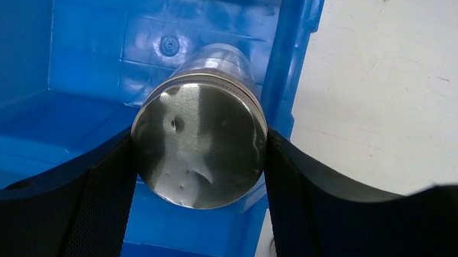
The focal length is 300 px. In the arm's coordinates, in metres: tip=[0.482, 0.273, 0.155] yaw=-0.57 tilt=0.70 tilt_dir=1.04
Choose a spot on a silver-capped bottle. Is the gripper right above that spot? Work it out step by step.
Silver-capped bottle: at (200, 140)
Where the gripper would land: (202, 131)
Offset right in the picture ≈ 0.002 m
Offset up in the picture ≈ 0.005 m (measured in the arm's xy plane; from this camera angle, the point appears below the landing spot)
Picture right, in the arm's axes = (cos(yaw), sin(yaw)) = (cos(-0.57), sin(-0.57)) = (0.842, -0.540)
Picture up, in the arm's axes = (-sin(yaw), cos(yaw)) = (0.540, 0.842)
Move = offset right * picture right + offset up * picture up = 0.002 * (0.842, -0.540) + 0.005 * (0.540, 0.842) = (0.004, 0.003) m
Target = tip + move = (0.482, 0.273) + (0.004, 0.003) = (0.486, 0.276) m
Length of the move = sqrt(0.004^2 + 0.003^2) = 0.005 m
Lined up (within 0.02 m)? 0.005 < 0.02, so yes
